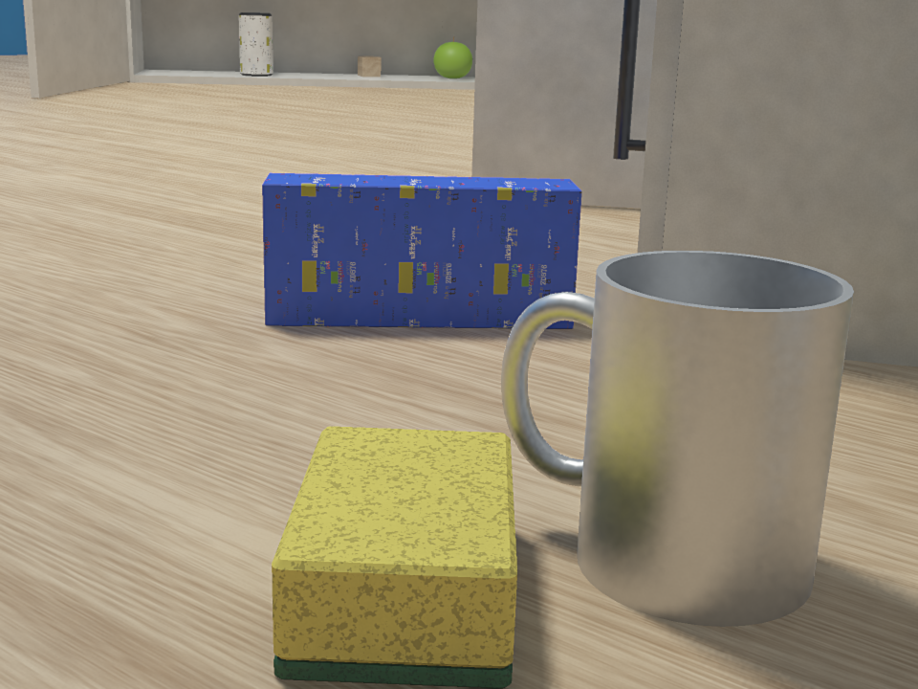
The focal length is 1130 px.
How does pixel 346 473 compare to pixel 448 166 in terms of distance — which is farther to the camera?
pixel 448 166

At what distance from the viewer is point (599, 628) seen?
35.6 cm

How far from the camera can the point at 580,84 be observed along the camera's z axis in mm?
1029

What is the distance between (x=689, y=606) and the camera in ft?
1.176

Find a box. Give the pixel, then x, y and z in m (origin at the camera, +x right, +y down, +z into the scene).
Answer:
(415, 249), at (-0.025, -0.055, 0.652)

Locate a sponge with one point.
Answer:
[399, 561]

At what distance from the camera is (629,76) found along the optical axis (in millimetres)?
789

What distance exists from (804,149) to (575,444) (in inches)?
8.89

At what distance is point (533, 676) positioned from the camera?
330mm

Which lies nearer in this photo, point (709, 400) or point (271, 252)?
point (709, 400)

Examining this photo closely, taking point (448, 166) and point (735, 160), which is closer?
point (735, 160)

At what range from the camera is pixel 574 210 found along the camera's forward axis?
2.138 ft

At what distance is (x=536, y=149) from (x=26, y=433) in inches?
25.81

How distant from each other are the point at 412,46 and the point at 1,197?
152.3 cm

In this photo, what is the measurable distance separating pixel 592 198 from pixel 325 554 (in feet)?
2.563

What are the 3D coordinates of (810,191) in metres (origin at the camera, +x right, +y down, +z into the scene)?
(0.190, -0.082, 0.612)

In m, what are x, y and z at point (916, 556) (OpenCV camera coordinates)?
(0.165, 0.076, 0.409)

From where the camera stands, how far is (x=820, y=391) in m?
0.346

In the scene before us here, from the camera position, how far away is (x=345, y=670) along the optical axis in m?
0.322
